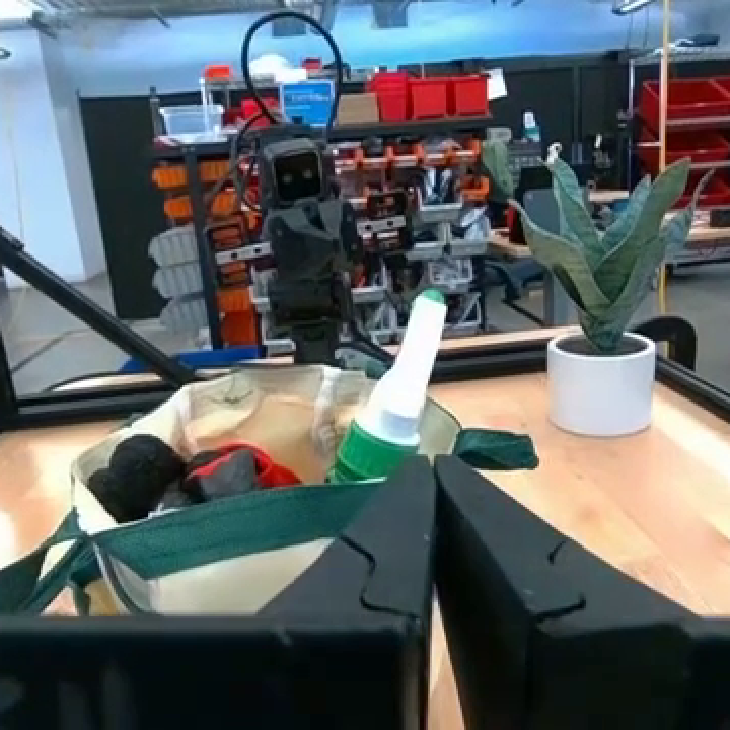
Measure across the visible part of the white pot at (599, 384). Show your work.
Real size ≈ 8.9 cm
Edge pixels: (548, 384), (651, 384)
Size in pixels = 651 - 548 = 103 px
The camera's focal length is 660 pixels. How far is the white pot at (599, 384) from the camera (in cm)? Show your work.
Distance from the camera = focal length × real size / size in pixels = 660 × 8.9 / 103 = 57.0 cm
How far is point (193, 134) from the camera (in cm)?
262.9
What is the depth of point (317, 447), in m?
0.383
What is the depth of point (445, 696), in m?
0.318
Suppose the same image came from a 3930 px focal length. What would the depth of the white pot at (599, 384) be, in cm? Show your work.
Distance from the camera = focal length × real size / size in pixels = 3930 × 8.9 / 103 = 339.6 cm
